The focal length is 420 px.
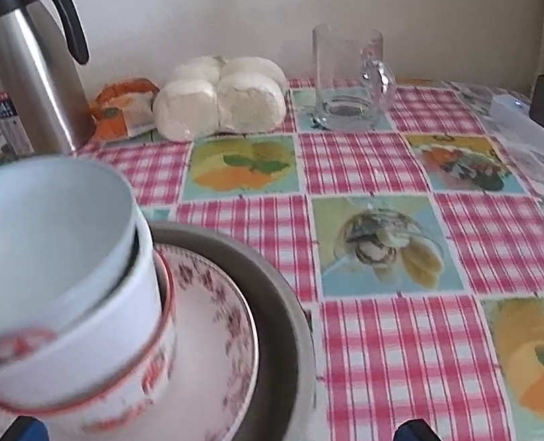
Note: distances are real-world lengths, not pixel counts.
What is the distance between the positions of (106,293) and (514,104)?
577 mm

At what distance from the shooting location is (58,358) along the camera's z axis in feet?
0.410

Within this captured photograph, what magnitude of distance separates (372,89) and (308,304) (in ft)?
0.896

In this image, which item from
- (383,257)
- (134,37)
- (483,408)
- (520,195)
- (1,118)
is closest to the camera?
(483,408)

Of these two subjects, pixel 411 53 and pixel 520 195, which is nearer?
pixel 520 195

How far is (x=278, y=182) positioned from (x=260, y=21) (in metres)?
0.336

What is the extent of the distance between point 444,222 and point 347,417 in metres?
0.206

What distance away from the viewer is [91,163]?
0.602 feet

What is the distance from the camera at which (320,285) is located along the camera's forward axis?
30.8 cm

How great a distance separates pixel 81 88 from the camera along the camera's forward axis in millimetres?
505

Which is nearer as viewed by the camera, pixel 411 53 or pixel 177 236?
pixel 177 236

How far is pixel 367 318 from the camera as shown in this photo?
0.923 feet

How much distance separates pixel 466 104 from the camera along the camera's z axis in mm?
542

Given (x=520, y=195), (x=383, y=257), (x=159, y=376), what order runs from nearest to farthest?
(x=159, y=376), (x=383, y=257), (x=520, y=195)

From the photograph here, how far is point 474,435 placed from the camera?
21.0 centimetres

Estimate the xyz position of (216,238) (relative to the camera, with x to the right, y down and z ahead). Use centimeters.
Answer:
(-3.5, 1.1, 26.2)

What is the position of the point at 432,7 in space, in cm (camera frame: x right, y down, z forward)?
(26.6, -35.4, 57.4)

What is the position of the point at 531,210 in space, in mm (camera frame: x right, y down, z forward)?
(269, -23, 369)

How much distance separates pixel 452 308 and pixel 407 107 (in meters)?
0.337

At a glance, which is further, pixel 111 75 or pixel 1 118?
pixel 111 75

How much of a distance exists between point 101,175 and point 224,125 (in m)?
0.307

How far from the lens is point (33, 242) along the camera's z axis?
0.169m

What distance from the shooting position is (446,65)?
0.633 metres
